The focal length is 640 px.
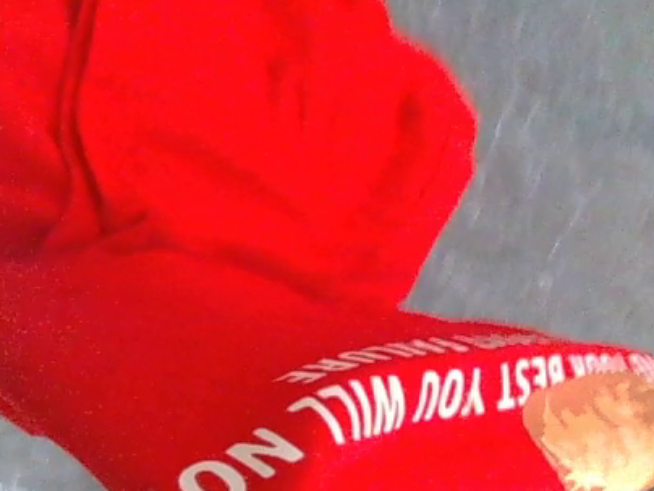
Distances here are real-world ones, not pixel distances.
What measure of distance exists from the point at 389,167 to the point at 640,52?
1.068ft

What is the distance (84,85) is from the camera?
21.7 cm

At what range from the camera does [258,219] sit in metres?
0.281

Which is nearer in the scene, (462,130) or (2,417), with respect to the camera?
(2,417)

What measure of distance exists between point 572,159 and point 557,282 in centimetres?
9.7

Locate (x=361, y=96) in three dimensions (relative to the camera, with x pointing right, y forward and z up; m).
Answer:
(0.016, 0.319, 0.072)

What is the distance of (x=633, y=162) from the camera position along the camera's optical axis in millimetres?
592

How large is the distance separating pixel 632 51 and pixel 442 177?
27.3 centimetres

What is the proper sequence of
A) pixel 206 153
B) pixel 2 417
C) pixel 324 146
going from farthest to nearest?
1. pixel 324 146
2. pixel 206 153
3. pixel 2 417

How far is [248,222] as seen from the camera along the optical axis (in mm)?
277

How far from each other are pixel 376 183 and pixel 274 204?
70 mm

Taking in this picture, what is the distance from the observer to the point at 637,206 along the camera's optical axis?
616 mm

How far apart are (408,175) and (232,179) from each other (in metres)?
0.111

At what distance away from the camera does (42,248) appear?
0.206 metres

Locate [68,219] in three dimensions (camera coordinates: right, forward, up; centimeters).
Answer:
(-8.9, 21.4, 0.9)

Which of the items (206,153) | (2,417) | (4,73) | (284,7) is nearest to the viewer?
(4,73)

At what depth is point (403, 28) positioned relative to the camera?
342mm

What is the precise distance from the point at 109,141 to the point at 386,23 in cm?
15.8

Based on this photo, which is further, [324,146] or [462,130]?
[462,130]

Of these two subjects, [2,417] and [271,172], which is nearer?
[2,417]

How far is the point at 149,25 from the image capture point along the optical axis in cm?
23.5

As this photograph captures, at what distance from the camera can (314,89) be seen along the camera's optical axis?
297mm

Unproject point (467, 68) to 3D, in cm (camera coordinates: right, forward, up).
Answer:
(8.0, 38.7, 10.1)
